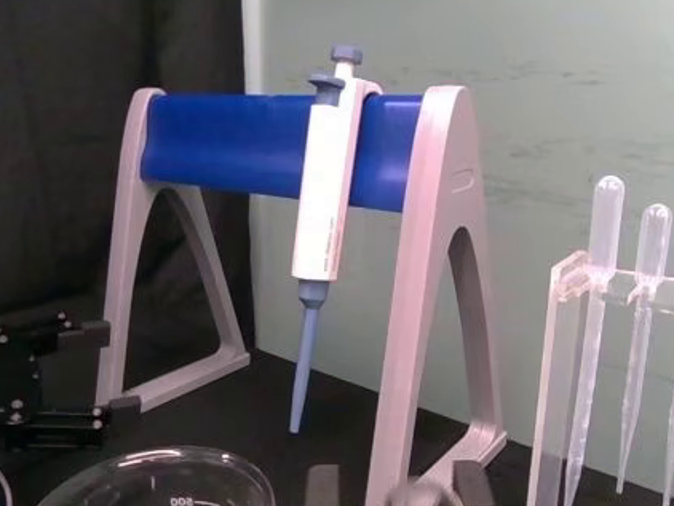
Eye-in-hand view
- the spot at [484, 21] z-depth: 74 centimetres
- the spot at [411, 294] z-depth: 36 centimetres
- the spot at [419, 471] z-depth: 49 centimetres
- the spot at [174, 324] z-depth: 75 centimetres
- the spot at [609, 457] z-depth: 78 centimetres
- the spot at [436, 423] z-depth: 55 centimetres
